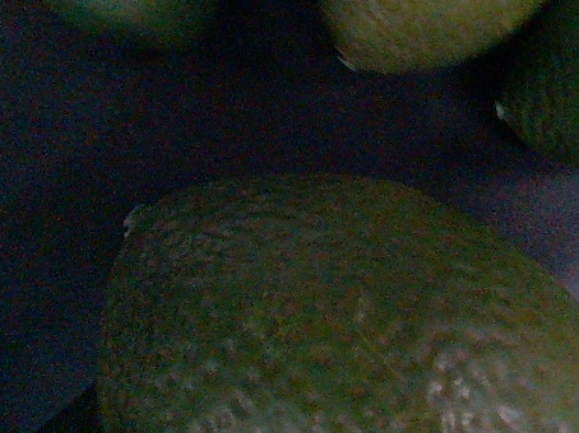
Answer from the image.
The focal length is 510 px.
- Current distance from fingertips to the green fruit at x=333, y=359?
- 4.6 cm
